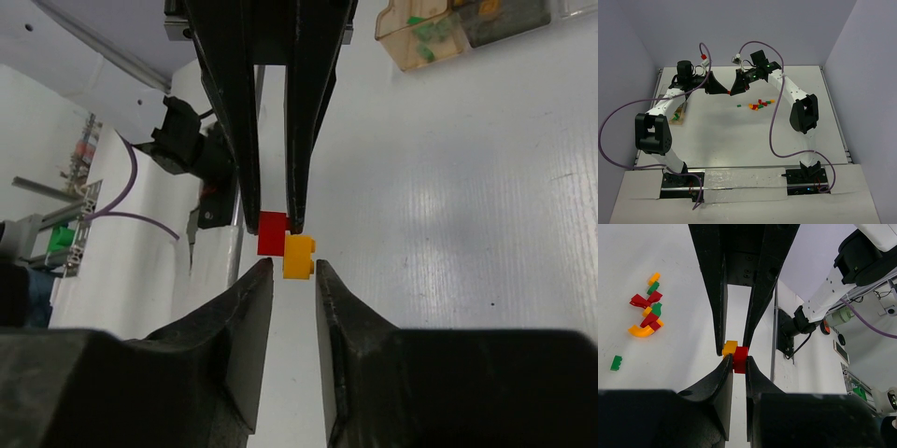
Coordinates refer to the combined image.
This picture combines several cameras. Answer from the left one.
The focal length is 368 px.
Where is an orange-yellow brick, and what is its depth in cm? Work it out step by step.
Position in the image: (299, 257)
Edge pixels: (297, 278), (300, 234)
Size in pixels = √((300 - 297)² + (278 - 234)²) = 44 px
Physical size ≈ 1.6 cm
Depth = focal length × physical size / size in pixels = 368 × 1.6 / 44 = 13.4 cm
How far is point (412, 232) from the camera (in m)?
0.371
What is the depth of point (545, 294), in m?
0.287
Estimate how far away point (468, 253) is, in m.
0.332
